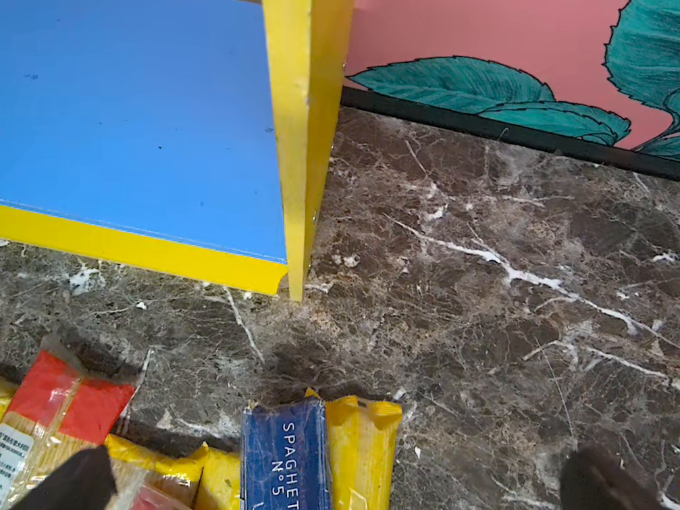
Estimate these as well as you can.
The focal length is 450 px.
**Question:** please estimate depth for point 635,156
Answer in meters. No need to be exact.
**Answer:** That's 0.55 meters.

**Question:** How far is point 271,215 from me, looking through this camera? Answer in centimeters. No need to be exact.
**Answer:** Roughly 33 centimeters from the viewpoint.

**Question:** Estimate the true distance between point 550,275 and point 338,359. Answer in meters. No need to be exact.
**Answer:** About 0.24 meters.

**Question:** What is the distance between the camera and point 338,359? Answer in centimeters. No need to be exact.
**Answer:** Close to 45 centimeters.

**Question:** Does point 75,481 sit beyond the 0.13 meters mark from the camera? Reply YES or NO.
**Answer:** NO.

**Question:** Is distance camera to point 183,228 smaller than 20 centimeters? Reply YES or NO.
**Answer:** NO.

